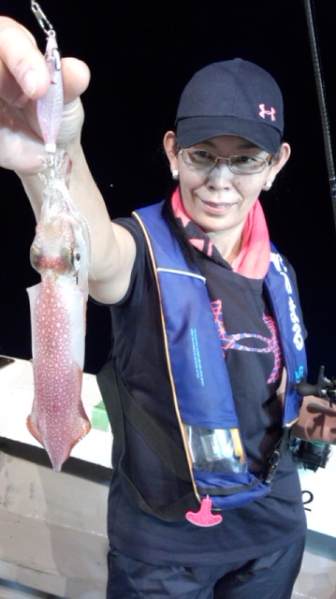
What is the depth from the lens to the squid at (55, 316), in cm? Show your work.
Edges: (58, 167), (58, 470)
Physical size across the view ≈ 17.4 cm
Apparent size = 470 - 167 = 303 px
Focal length ≈ 440 px
Depth = focal length × physical size / apparent size = 440 × 17.4 / 303 = 25.3 cm
